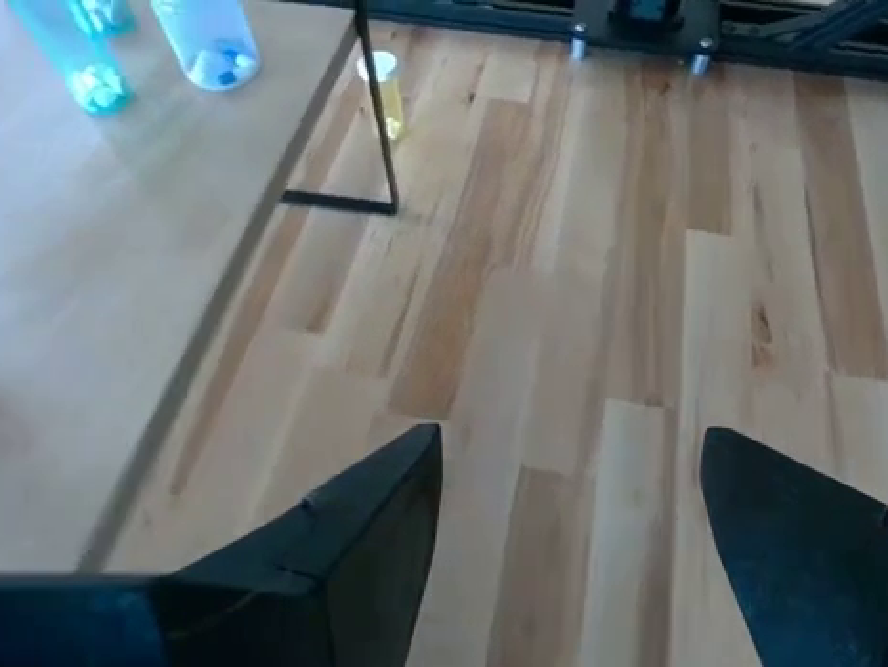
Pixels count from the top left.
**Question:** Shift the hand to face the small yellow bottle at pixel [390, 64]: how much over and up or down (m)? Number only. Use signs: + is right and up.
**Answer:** (-0.108, +0.096)

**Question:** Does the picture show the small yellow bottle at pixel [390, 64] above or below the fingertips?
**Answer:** above

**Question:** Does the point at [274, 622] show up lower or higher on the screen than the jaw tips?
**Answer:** lower

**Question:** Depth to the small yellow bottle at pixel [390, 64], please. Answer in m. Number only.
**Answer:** 0.433

